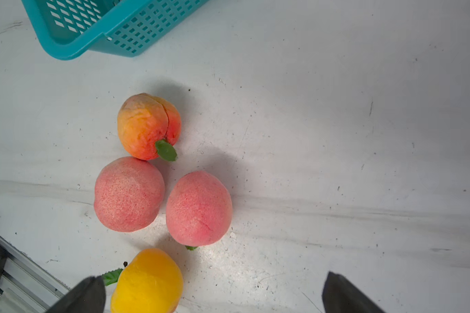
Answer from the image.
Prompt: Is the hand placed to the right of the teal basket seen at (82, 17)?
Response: yes

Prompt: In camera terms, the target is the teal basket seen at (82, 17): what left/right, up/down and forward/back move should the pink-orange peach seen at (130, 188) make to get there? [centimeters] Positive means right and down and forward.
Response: [-6.8, -18.3, 3.3]

